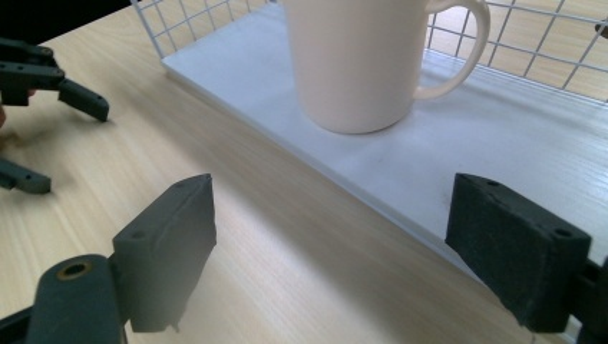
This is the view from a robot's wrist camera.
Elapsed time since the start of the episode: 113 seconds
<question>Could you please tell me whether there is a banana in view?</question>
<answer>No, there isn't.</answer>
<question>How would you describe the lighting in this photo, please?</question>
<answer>The scene is brightly lit, with soft shadows on the table.</answer>
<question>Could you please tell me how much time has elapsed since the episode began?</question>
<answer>113 seconds</answer>
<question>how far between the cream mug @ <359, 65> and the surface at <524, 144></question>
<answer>Close to 11cm.</answer>
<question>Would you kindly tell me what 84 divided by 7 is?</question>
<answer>12</answer>
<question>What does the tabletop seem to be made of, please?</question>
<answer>Light-coloured wood or wood laminate</answer>
